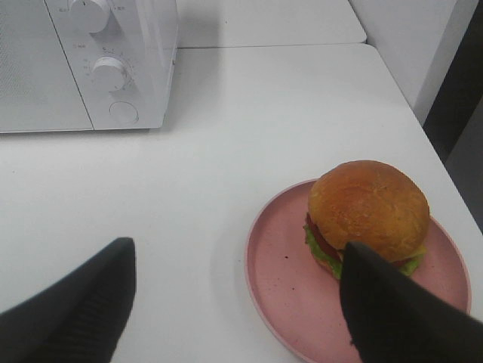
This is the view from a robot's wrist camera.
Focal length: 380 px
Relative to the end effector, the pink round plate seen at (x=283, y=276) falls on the right.
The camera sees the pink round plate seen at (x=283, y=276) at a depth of 367 mm.
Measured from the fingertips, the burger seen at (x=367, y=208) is 209 mm away.
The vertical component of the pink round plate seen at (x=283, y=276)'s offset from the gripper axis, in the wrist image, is 157 mm down.
